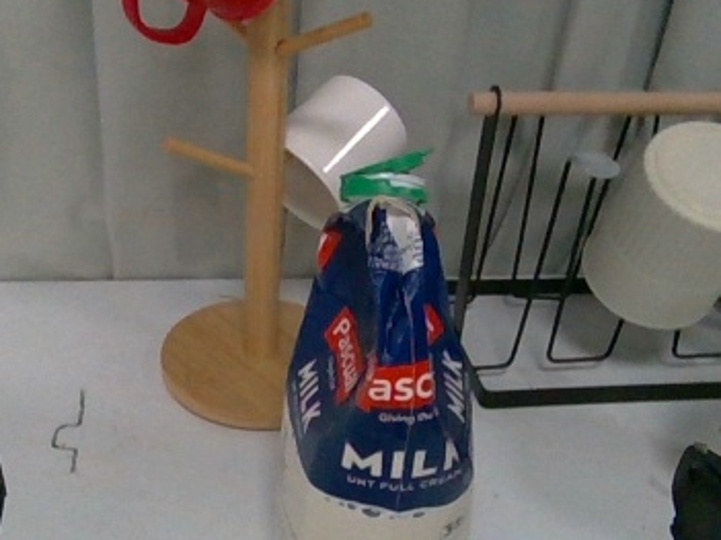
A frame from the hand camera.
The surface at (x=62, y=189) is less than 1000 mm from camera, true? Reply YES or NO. YES
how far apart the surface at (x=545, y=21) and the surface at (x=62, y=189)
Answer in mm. 331
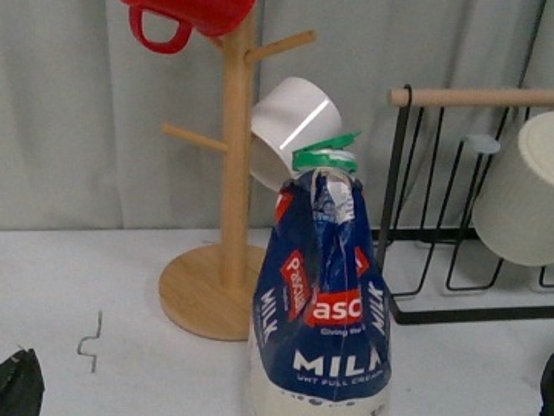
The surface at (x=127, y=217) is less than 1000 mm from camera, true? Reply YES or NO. YES
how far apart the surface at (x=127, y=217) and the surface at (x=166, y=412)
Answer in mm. 236
